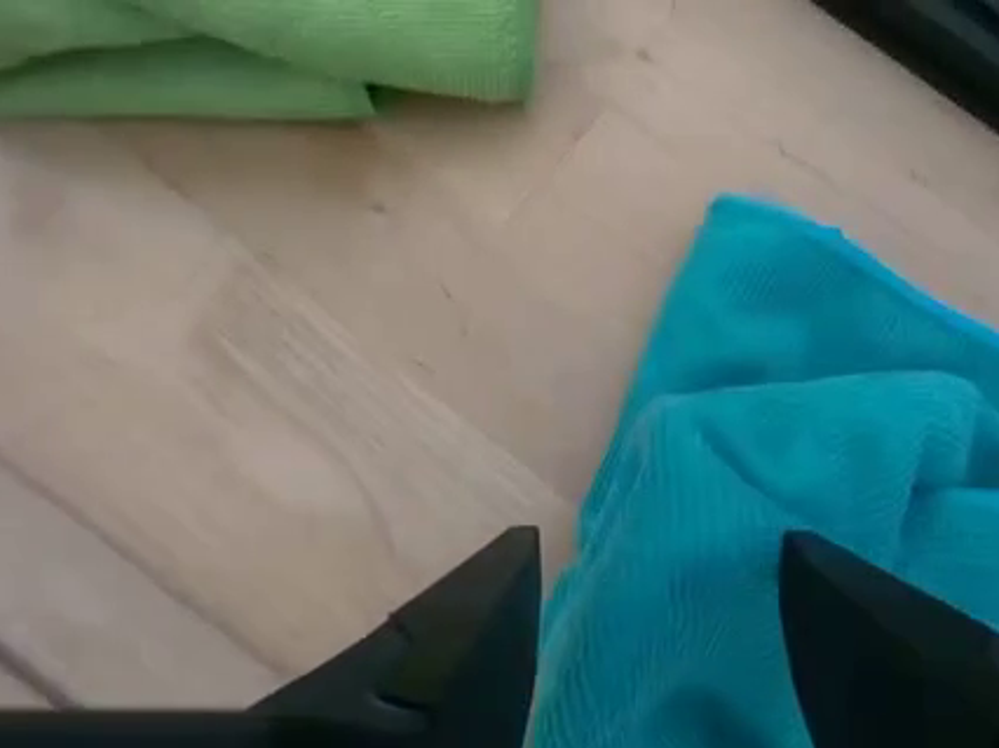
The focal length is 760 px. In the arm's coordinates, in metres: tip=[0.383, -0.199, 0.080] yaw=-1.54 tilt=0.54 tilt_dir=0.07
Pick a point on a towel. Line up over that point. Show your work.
Towel: at (280, 59)
Going straight down, the gripper lands at: (659, 556)
Error right in the picture ≈ -0.091 m
Error up in the picture ≈ 0.124 m
Picture right, in the arm's axes = (cos(yaw), sin(yaw)) = (cos(-1.54), sin(-1.54)) = (0.031, -1.000)
Picture up, in the arm's axes = (-sin(yaw), cos(yaw)) = (1.000, 0.031)
Move = error right × picture right + error up × picture up = -0.091 × (0.031, -1.000) + 0.124 × (1.000, 0.031) = (0.121, 0.095) m
New position = tip + move = (0.383, -0.199) + (0.121, 0.095) = (0.504, -0.104) m
Distance to move = √(0.121² + 0.095²) = 0.154 m
Lined up to begin with (within 0.02 m)? 0.154 ≥ 0.02, so no
